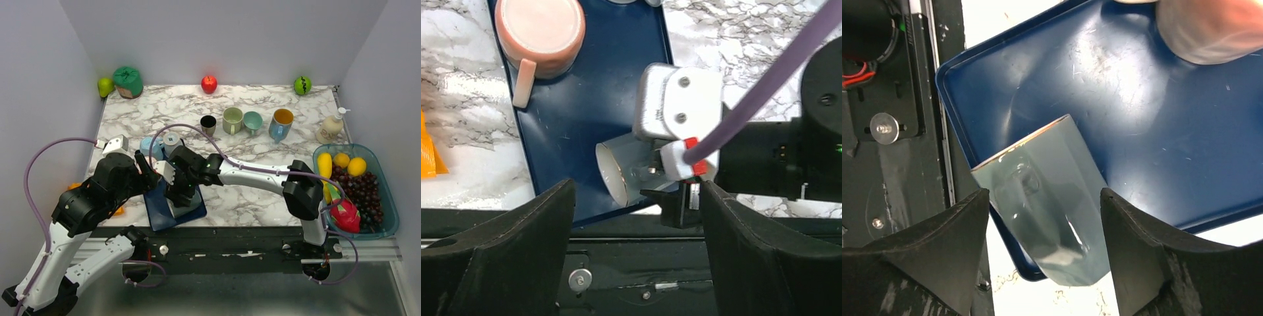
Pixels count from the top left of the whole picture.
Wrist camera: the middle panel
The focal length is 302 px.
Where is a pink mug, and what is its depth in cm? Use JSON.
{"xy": [540, 19], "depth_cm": 28.3}
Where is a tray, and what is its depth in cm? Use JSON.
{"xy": [578, 115], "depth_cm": 38.5}
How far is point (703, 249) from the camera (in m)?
0.46
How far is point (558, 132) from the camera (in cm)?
37.7
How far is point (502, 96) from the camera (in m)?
0.35
